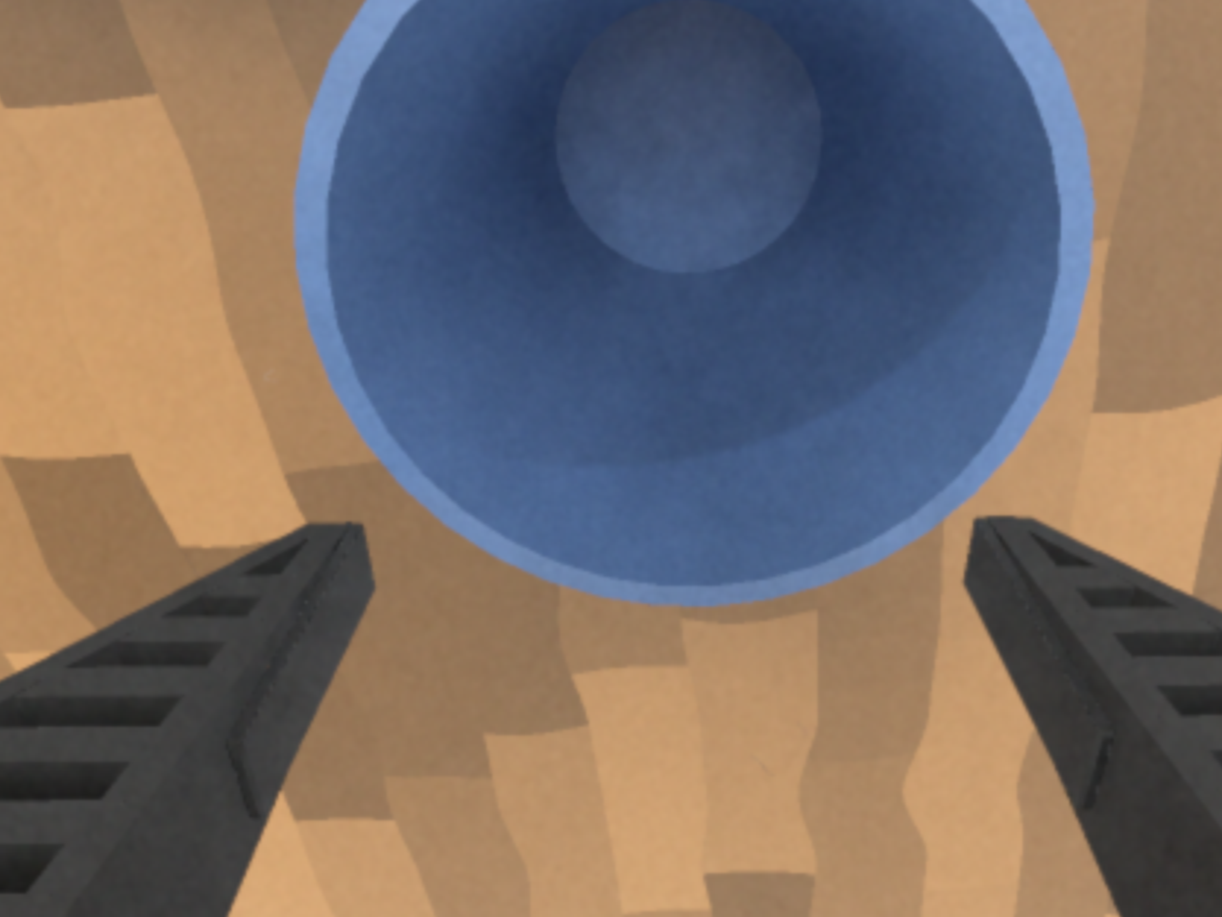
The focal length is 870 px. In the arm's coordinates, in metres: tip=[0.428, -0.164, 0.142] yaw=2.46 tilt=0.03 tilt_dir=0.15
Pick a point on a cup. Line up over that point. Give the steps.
Cup: pixel (693, 218)
Going straight down, the gripper lands at: (677, 271)
Gap right in the image ≈ 0.003 m
Gap up in the image ≈ 0.010 m
Image right, in the arm's axes = (cos(yaw), sin(yaw)) = (cos(2.46), sin(2.46)) = (-0.777, 0.630)
Image up, in the arm's axes = (-sin(yaw), cos(yaw)) = (-0.630, -0.777)
Move = gap right * image right + gap up * image up = 0.003 * (-0.777, 0.630) + 0.010 * (-0.630, -0.777) = (-0.009, -0.006) m
Goal = tip + move = (0.428, -0.164) + (-0.009, -0.006) = (0.419, -0.170) m
Distance to move = sqrt((-0.009)^2 + (-0.006)^2) = 0.011 m
Lined up to begin with (within 0.02 m)? 0.011 < 0.02, so yes
